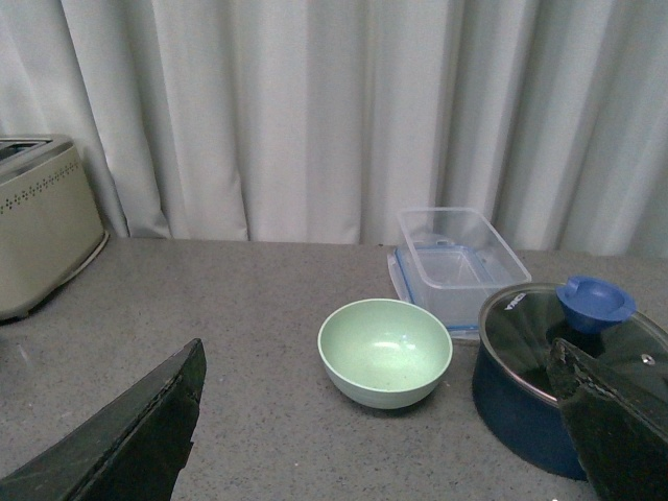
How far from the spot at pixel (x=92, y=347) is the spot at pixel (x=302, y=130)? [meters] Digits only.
0.399
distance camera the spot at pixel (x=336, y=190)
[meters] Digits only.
0.659
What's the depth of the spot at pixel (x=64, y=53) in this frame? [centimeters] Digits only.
57.0
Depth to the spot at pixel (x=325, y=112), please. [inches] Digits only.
23.4
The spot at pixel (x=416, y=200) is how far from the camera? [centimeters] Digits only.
66.6
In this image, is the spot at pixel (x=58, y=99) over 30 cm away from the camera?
Yes.
